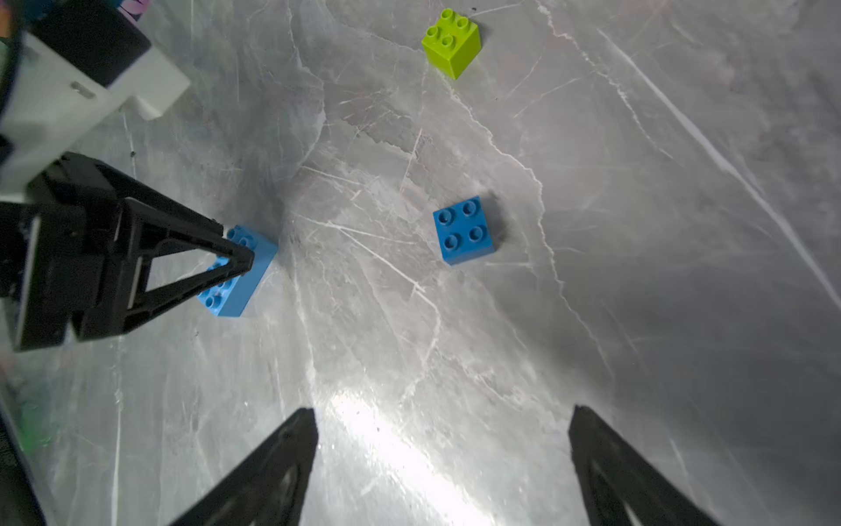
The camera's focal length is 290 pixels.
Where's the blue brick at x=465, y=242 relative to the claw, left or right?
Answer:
Should be right.
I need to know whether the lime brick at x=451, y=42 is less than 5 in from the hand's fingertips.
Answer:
no
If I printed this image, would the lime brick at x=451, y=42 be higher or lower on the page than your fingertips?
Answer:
In the image, the lime brick at x=451, y=42 appears higher than the fingertips.
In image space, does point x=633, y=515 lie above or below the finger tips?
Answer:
Point x=633, y=515 appears below the finger tips in the picture.
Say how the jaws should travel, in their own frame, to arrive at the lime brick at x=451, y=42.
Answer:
Move the gripper 0.4 in right, 4.8 in up and 7.5 in forward.
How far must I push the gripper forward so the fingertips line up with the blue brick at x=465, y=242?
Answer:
4.0 in forward.
